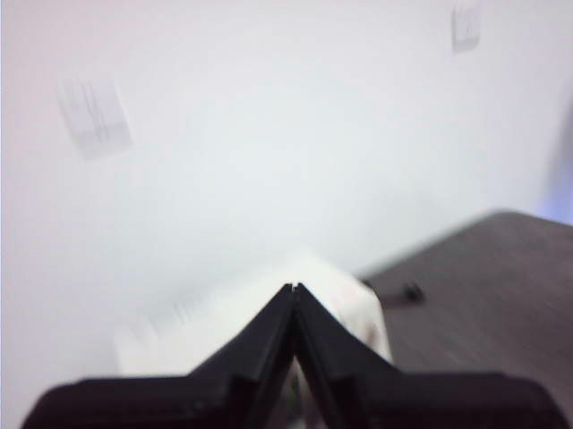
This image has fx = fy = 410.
Prompt: i need the depth for pixel (61, 150)
Response: 67.0 cm.

Prompt: camera distance: pixel (344, 160) less than pixel (18, 153)? Return a boolean.
Response: False

Prompt: Which is farther out, pixel (329, 391) or pixel (485, 37)?
Response: Pixel (485, 37).

